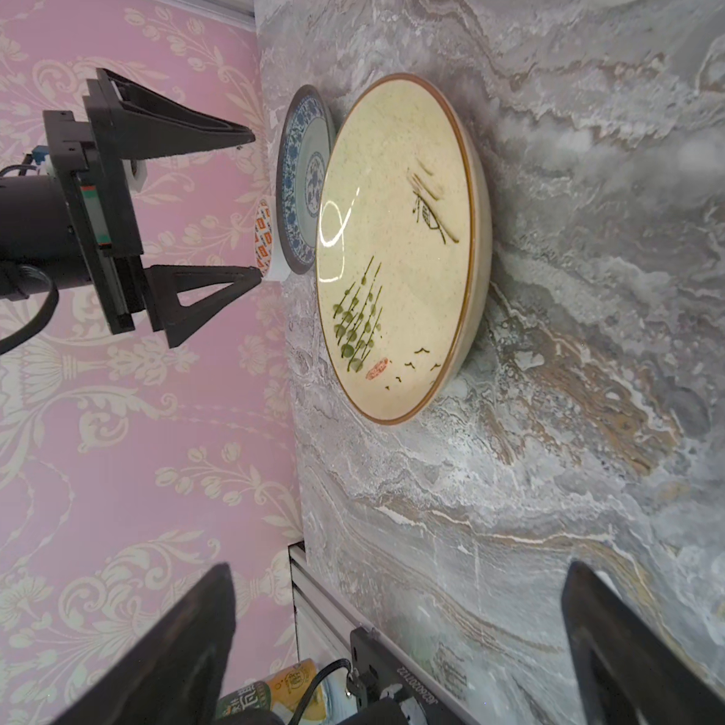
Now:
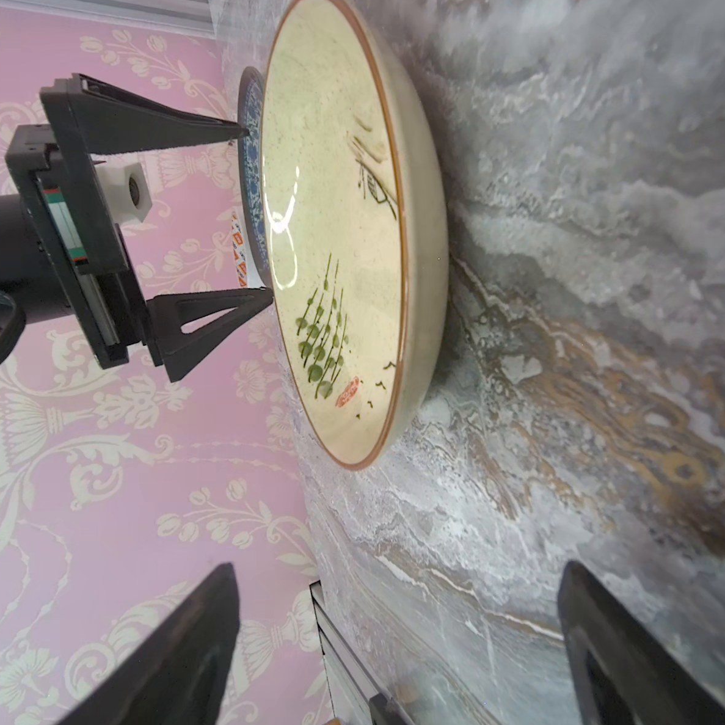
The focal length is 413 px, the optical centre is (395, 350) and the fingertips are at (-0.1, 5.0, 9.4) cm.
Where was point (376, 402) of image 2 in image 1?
[405, 377]
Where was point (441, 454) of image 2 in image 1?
[455, 420]
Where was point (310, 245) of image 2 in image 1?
[353, 246]
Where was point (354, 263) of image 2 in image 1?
[397, 268]
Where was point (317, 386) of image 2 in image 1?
[349, 362]
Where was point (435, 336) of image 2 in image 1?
[473, 333]
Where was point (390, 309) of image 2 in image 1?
[431, 309]
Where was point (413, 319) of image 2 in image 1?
[467, 319]
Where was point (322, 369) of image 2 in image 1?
[353, 348]
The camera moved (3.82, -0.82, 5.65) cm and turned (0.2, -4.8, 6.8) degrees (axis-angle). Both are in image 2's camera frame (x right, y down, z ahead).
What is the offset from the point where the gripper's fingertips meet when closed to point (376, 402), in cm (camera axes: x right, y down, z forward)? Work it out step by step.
Match in image 1: (405, 377)
Lens distortion: small
Without the rotation = (405, 377) rotated by (-0.2, 4.8, -6.8) degrees = (443, 375)
Shift in x = 443 - 376 = 67 px
Pixels from centre = 443 - 395 = 48 px
Depth = (focal length * move right - pixels from centre * move ahead) / shift = (413 * 3.82 - 48 * 5.65) / 67 = (1577.66 - 271.2) / 67 = 1306.46 / 67 = 19.5 cm
Right of the camera ~ -0.9 cm
Down from the camera ~ 2.3 cm
From the fingertips = (right, down, depth) - fingertips = (-0.9, 2.3, 19.5) - (-0.1, 5.0, 9.4) = (-0.8, -2.7, 10.1) cm
Would the fingertips close on that exact spot? no
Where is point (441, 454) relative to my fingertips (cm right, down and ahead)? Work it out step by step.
Match in image 1: (455, 420)
Lens distortion: small
Without the rotation = (455, 420) rotated by (-0.2, 4.8, -6.8) degrees = (499, 413)
Shift in x = 499 - 441 = 58 px
Pixels from centre = 499 - 395 = 104 px
Depth = (focal length * move right - pixels from centre * move ahead) / shift = (413 * 3.82 - 104 * 5.65) / 58 = (1577.66 - 587.6) / 58 = 990.06 / 58 = 17.1 cm
Right of the camera ~ 1.9 cm
Down from the camera ~ 4.0 cm
From the fingertips = (right, down, depth) - fingertips = (1.9, 4.0, 17.1) - (-0.1, 5.0, 9.4) = (2.0, -1.0, 7.7) cm
Would the fingertips close on that exact spot? no
